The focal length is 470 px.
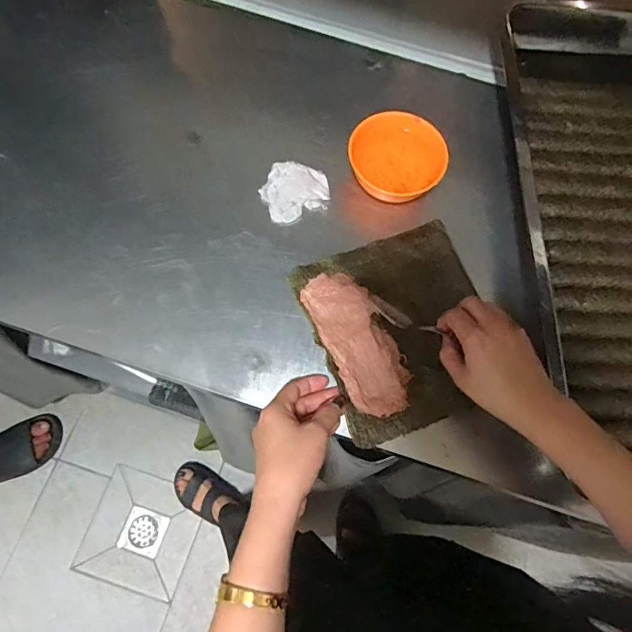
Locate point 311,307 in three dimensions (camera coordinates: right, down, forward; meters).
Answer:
(-0.005, -0.009, 0.484)

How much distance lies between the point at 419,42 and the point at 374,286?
1.213ft

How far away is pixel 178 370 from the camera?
46.0cm

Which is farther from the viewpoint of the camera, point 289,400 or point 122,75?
point 122,75

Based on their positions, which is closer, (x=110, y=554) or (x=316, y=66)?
(x=316, y=66)

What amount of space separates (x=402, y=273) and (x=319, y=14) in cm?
40.2

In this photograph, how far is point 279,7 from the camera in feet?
2.12

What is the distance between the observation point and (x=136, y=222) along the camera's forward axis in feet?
1.71

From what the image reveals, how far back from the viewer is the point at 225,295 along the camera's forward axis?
49.6 centimetres

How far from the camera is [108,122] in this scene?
568 millimetres

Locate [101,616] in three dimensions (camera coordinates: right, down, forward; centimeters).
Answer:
(-50.2, 70.1, 110.2)

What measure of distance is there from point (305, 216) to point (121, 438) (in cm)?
93.6

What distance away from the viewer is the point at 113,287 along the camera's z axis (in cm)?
48.8

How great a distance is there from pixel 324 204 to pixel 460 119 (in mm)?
206

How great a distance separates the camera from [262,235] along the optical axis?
1.703 ft

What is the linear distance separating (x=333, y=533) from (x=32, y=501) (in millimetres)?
750

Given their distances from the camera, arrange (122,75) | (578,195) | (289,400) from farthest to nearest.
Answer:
1. (122,75)
2. (578,195)
3. (289,400)

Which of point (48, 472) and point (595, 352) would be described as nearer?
point (595, 352)

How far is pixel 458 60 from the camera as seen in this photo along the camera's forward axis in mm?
622

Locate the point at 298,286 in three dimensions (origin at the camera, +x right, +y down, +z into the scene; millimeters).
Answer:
(-19, -31, 494)

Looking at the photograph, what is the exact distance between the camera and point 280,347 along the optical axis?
48.2 centimetres

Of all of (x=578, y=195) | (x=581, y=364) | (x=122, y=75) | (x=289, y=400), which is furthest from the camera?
(x=122, y=75)

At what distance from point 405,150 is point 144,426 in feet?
3.27
